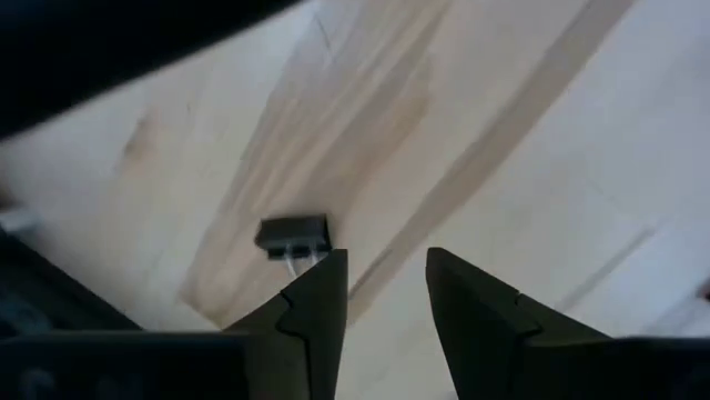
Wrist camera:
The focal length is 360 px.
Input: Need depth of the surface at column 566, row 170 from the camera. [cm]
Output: 15.5 centimeters
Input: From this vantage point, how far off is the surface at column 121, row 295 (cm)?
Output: 20.1 centimeters
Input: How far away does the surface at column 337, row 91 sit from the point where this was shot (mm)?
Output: 160 millimeters
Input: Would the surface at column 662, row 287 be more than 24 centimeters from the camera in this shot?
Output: no
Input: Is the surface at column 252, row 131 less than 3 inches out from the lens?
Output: no
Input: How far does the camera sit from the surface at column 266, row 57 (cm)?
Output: 16.0 centimeters
